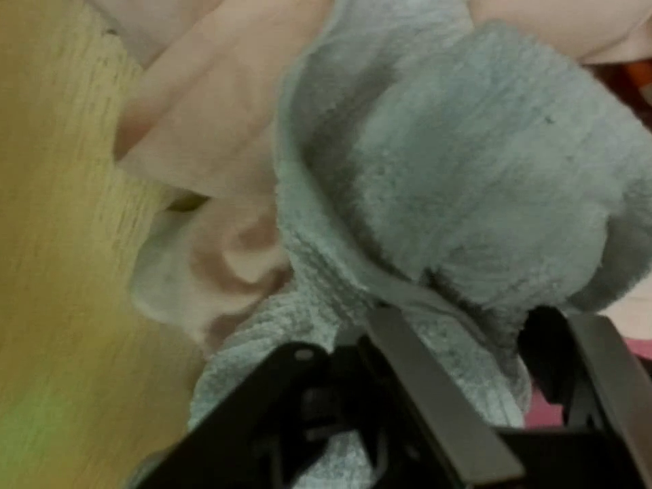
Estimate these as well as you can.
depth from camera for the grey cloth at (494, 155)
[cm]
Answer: Approximately 13.9 cm.
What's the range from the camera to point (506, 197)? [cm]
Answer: Its depth is about 14.1 cm.
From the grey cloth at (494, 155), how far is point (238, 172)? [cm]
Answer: Approximately 9.8 cm.
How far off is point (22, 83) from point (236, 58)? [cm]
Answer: That's roughly 8.7 cm.
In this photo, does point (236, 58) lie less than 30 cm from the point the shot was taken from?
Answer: Yes
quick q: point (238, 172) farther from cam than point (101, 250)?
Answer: No
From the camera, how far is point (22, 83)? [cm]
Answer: 20.3 cm.
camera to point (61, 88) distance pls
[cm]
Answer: I'd estimate 20.2 cm.
